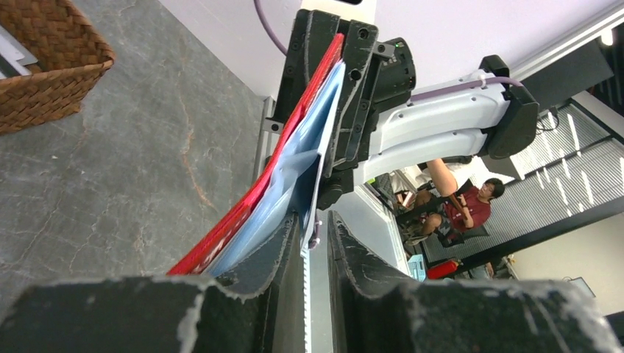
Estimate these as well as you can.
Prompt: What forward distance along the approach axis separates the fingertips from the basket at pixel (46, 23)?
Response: 20.8 centimeters

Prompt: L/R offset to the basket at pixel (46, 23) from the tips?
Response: 24.0 centimeters left

